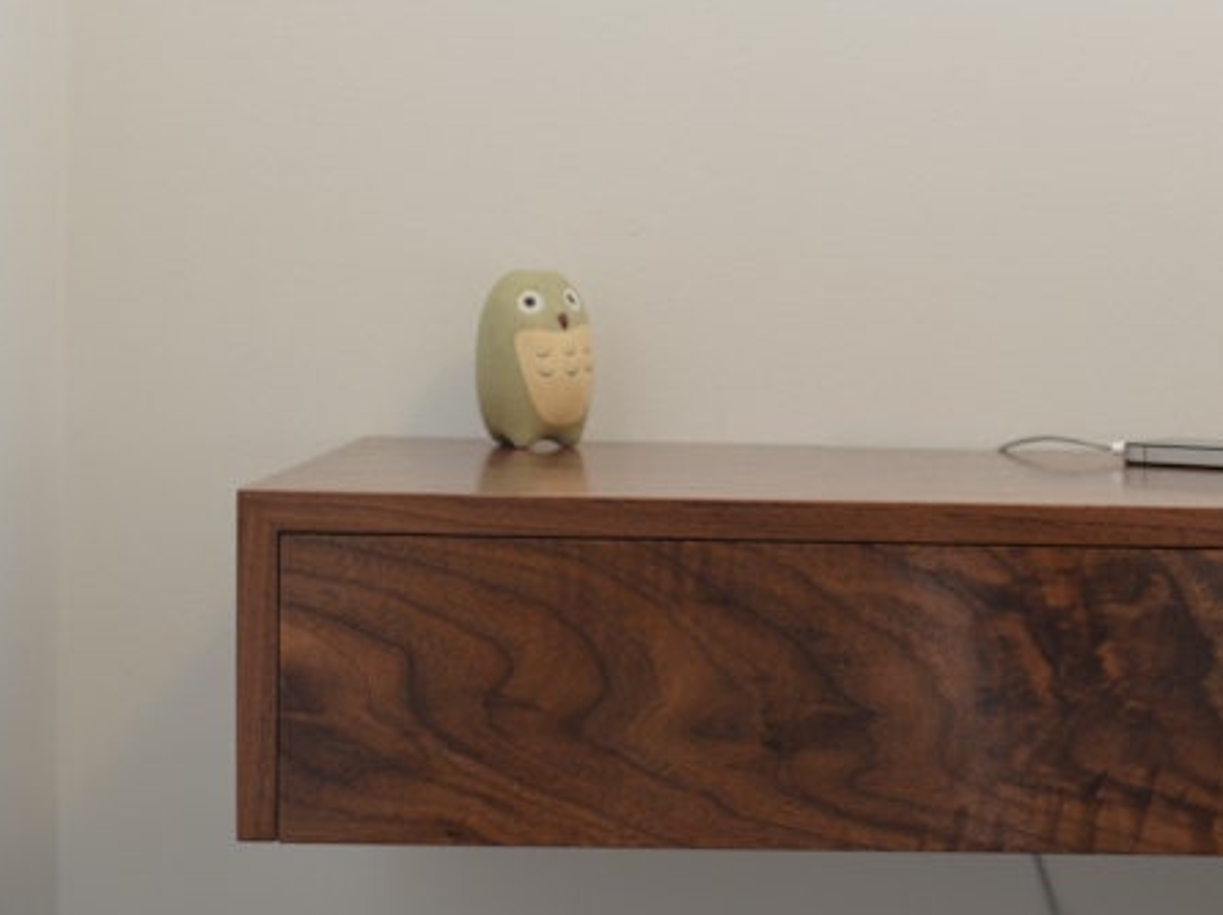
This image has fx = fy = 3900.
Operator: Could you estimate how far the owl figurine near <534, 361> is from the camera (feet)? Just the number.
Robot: 5
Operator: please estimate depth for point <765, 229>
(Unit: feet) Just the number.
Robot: 6
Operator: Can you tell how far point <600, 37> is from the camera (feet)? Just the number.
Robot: 6
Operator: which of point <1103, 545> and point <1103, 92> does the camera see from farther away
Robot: point <1103, 92>
